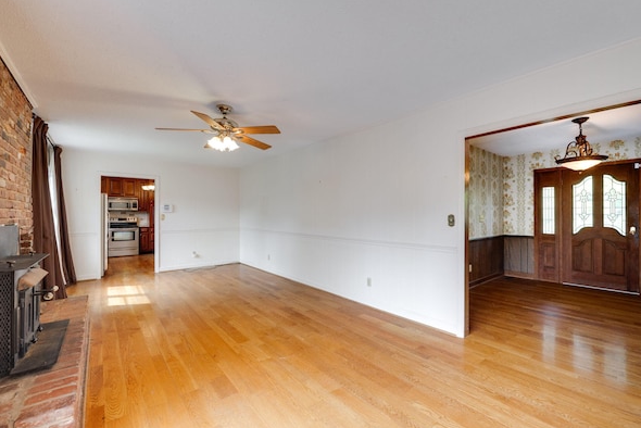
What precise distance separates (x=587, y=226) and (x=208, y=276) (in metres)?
6.97

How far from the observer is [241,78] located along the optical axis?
2589 millimetres

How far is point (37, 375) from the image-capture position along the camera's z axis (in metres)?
1.82

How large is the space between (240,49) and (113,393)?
2.62m

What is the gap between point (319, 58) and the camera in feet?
7.37

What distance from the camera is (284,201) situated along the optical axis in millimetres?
5856

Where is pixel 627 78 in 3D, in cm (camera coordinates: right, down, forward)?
(216, -95, 200)

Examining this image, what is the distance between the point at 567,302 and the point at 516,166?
8.88 feet

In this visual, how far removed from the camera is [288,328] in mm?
3299

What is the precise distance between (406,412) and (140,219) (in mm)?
9825

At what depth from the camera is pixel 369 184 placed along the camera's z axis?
4.05m

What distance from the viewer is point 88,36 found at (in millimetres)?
1987

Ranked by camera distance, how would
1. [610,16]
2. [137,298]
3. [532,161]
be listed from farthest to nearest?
[532,161] → [137,298] → [610,16]

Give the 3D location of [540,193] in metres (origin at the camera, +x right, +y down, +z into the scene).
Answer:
(4.12, -0.38, 5.40)

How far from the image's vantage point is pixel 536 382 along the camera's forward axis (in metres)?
2.19

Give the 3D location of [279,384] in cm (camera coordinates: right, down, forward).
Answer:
(-30, 129, 226)

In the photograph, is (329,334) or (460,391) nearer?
(460,391)

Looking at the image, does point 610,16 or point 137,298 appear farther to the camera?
point 137,298

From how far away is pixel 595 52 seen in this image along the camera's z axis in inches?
82.8

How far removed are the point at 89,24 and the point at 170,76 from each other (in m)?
0.70

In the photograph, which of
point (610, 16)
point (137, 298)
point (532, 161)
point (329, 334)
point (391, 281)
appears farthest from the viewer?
point (532, 161)

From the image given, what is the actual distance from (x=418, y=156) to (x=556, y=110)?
4.44ft
